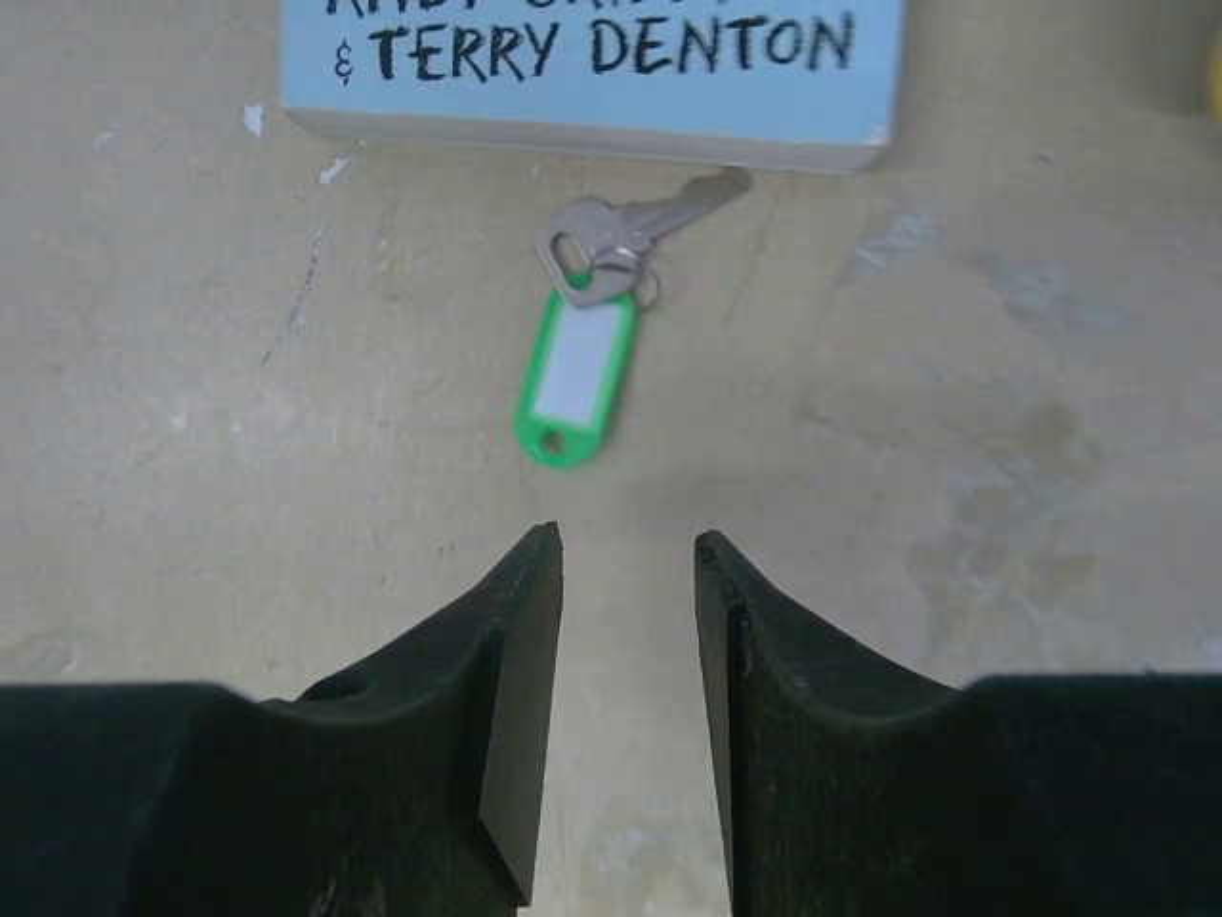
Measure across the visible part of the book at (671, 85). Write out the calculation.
True size ≈ 12.9 cm
Edge pixels: (281, 85), (898, 85)
Apparent size = 898 - 281 = 617 px
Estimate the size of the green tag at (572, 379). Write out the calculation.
True size ≈ 4.0 cm
Edge pixels: (549, 465), (593, 305)
Apparent size = √((593 - 549)² + (465 - 305)²) = 166 px
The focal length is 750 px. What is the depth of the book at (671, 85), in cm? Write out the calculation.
Distance from the camera = focal length · true size / apparent size = 750 · 12.9 / 617 = 15.7 cm
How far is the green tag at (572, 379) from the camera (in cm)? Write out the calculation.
Distance from the camera = focal length · true size / apparent size = 750 · 4.0 / 166 = 18.1 cm
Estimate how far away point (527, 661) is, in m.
0.105
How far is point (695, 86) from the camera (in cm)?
15.5
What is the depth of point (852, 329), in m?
0.184
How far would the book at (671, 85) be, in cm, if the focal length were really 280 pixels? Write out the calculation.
Distance from the camera = focal length · true size / apparent size = 280 · 12.9 / 617 = 5.9 cm
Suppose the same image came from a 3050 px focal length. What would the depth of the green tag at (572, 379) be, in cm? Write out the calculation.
Distance from the camera = focal length · true size / apparent size = 3050 · 4.0 / 166 = 73.5 cm
